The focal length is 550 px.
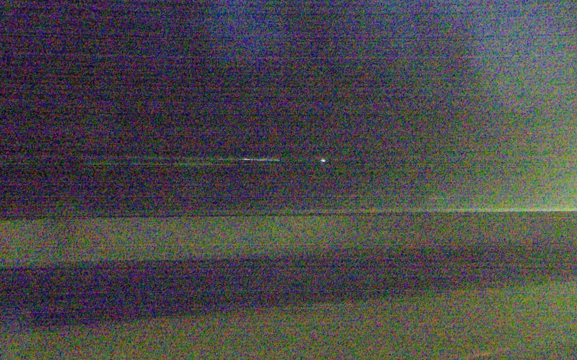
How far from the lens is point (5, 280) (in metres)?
4.12

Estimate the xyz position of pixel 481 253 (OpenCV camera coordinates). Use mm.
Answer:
(2249, 825, 6203)

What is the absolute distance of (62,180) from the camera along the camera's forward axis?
102 ft

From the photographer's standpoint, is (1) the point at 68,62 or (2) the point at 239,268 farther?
(1) the point at 68,62

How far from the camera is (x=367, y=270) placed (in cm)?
559

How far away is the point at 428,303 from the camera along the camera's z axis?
359cm

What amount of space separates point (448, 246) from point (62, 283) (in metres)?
3.94

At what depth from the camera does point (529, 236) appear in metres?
6.55

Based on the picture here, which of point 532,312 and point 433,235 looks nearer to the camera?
point 532,312

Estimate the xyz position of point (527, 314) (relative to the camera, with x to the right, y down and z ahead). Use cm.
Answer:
(183, 99, 405)

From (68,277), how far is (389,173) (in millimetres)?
36195

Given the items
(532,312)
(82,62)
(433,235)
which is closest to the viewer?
(532,312)

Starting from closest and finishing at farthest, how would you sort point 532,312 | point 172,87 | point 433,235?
point 532,312, point 433,235, point 172,87

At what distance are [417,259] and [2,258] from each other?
12.8 ft

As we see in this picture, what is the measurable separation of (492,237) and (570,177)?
159ft

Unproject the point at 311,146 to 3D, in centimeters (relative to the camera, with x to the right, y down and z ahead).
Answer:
(190, -255, 4367)

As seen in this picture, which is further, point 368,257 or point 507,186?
point 507,186

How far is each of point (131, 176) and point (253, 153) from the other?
36.9ft

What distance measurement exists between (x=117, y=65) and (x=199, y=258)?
1138 inches

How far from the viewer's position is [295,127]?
38146 mm

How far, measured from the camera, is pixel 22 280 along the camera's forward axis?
4168 mm

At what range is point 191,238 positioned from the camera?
15.7 feet

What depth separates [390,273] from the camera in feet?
18.4
